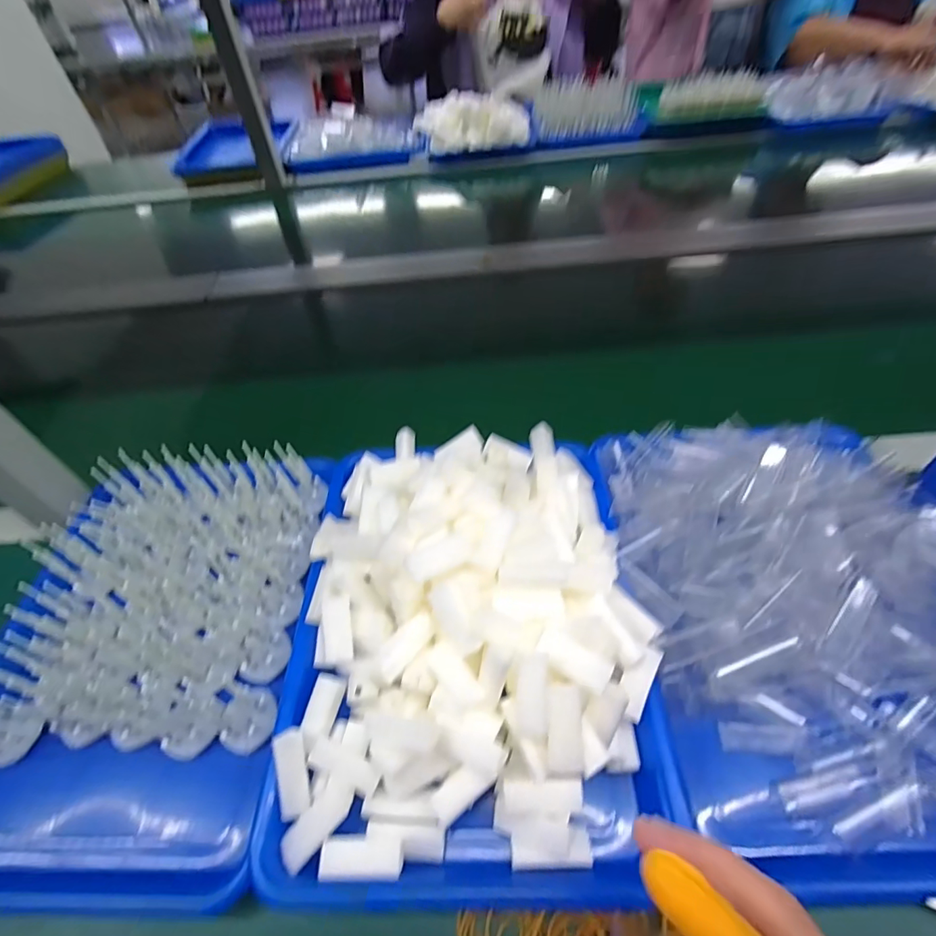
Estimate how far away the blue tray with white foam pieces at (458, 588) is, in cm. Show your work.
Endpoints: (470, 427), (470, 906)
Real size ≈ 34.0 cm
Size in the image = 906 − 427 = 479 px
Focal length ≈ 490 px
Depth = focal length × real size ÷ size in the image = 490 × 34.0 ÷ 479 = 34.8 cm
